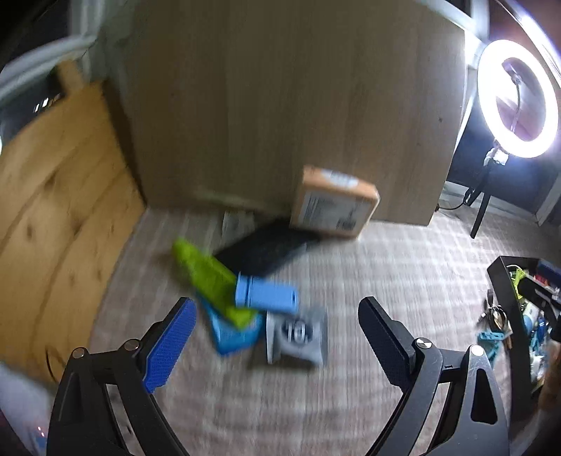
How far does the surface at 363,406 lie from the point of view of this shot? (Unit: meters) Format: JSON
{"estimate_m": 0.176}
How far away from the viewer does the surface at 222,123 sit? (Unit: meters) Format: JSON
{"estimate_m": 0.275}
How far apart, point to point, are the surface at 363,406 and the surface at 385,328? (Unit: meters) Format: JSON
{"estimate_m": 0.185}
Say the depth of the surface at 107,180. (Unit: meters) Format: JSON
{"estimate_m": 0.256}
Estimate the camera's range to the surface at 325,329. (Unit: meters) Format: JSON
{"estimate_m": 0.235}
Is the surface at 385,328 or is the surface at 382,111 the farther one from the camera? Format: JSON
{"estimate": "surface at 382,111"}
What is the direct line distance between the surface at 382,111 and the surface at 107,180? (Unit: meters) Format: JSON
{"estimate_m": 0.432}
